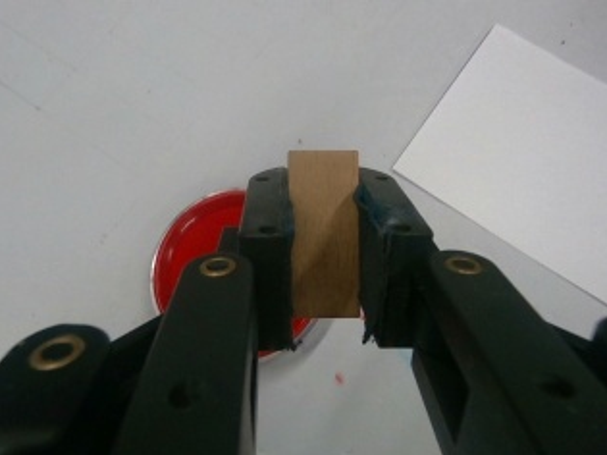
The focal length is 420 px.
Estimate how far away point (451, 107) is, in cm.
21.6
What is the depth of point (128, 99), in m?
0.227
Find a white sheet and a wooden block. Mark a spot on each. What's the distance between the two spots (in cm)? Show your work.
White sheet: at (542, 151), depth ≈ 20.7 cm
Wooden block: at (322, 170), depth ≈ 9.8 cm
Difference in the image plane ≈ 11.9 cm
Depth difference = 20.7 − 9.8 = 10.9 cm
Total distance = √(difference in the image plane² + depth difference²) = √(11.9² + 10.9²) = 16.1 cm
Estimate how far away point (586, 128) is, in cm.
20.9
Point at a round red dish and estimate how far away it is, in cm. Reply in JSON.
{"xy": [189, 241], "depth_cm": 19.0}
